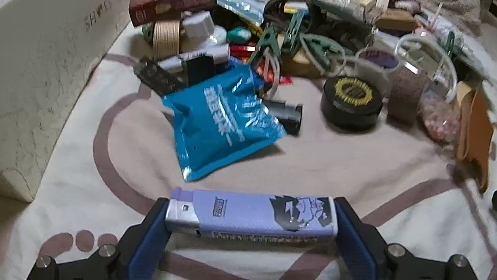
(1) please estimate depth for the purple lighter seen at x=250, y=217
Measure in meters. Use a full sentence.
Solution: The purple lighter seen at x=250, y=217 is at a depth of 0.10 meters.
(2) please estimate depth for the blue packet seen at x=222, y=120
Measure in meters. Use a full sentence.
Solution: The blue packet seen at x=222, y=120 is at a depth of 0.15 meters.
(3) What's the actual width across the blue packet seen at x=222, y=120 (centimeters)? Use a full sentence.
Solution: The breadth of the blue packet seen at x=222, y=120 is about 6 centimeters.
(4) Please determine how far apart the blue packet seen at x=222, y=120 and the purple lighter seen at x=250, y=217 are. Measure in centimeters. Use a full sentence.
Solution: A straight line from the blue packet seen at x=222, y=120 to the purple lighter seen at x=250, y=217 would be 7 centimeters long.
